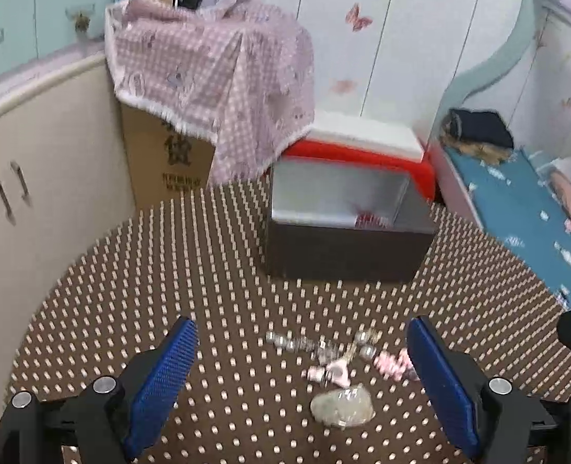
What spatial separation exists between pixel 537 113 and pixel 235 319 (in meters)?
1.888

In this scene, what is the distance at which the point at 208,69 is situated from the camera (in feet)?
2.491

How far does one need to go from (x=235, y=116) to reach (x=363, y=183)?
0.579 meters

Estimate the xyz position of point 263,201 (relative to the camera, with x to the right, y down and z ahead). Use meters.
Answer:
(-0.026, -0.035, 0.375)

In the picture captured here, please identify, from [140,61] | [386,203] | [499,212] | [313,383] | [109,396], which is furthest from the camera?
[499,212]

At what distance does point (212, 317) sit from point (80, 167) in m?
0.837

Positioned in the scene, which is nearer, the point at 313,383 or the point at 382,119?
the point at 313,383

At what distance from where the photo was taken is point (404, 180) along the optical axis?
324mm

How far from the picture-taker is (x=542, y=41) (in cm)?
102.8

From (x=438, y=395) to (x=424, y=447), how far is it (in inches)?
6.06

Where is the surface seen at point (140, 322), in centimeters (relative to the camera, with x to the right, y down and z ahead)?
(-11.9, 7.3, 23.8)

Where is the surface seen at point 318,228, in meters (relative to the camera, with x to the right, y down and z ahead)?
(0.025, -0.003, 0.248)

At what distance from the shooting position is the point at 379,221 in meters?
0.358

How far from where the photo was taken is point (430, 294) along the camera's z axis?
0.289 m

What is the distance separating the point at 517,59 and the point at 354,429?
5.767 ft

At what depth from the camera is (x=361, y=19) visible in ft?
4.050

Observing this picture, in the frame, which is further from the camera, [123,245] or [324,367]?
[123,245]

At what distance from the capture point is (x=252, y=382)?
21.4 cm

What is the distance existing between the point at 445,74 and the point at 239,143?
3.803 ft

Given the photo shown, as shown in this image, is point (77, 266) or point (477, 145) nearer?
point (77, 266)

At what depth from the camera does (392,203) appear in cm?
34.5

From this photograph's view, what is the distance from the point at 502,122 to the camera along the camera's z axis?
1.222m

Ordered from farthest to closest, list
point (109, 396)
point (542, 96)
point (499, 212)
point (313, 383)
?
point (542, 96)
point (499, 212)
point (313, 383)
point (109, 396)
